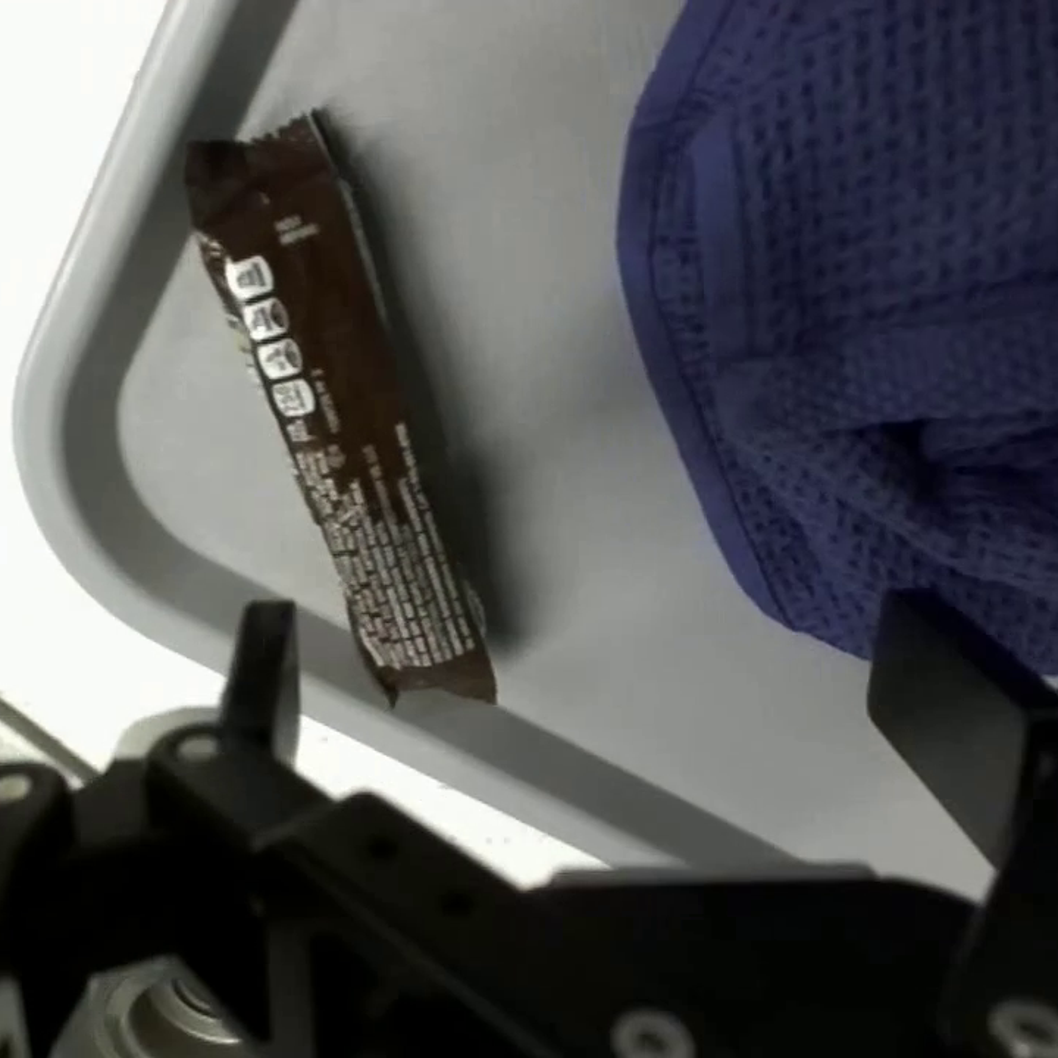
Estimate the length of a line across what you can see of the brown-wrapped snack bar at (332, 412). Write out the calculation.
True size: about 12.7 cm
Edges: (250, 142), (417, 688)
Apparent size = sqrt((417 - 250)^2 + (688 - 142)^2) = 571 px
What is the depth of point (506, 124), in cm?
22.0
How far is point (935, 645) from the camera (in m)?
0.14
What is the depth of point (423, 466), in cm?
23.4
